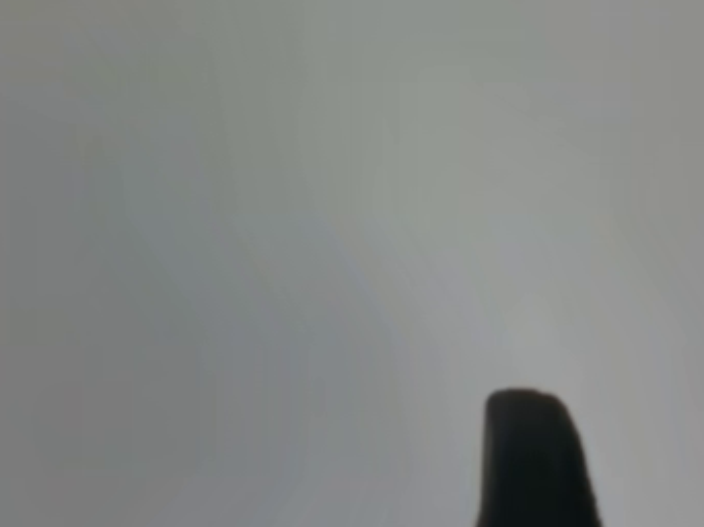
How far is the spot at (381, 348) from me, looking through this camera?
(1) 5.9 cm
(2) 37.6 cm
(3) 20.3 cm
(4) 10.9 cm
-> 2
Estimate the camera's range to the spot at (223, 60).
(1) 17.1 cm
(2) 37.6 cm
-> 2
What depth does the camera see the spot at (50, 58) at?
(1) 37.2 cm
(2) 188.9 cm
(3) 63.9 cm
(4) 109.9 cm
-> 1
